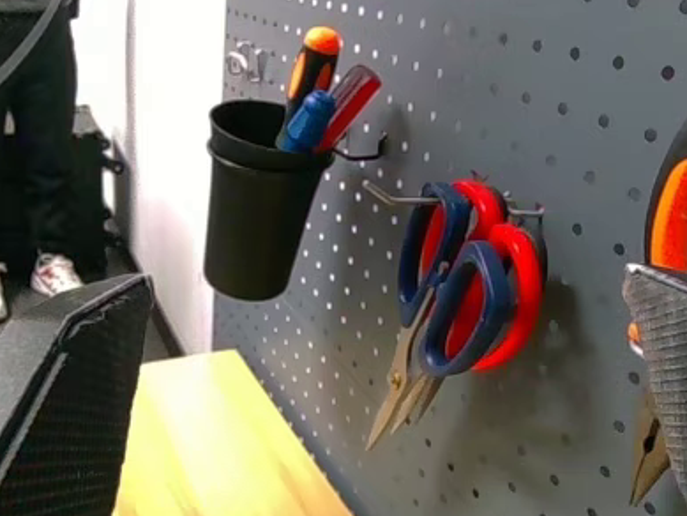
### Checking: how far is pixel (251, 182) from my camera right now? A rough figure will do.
436mm

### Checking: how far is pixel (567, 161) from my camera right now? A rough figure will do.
306mm

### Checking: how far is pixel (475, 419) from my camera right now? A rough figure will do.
386mm

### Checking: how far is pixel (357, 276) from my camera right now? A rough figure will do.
495mm

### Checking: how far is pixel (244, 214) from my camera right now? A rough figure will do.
451mm

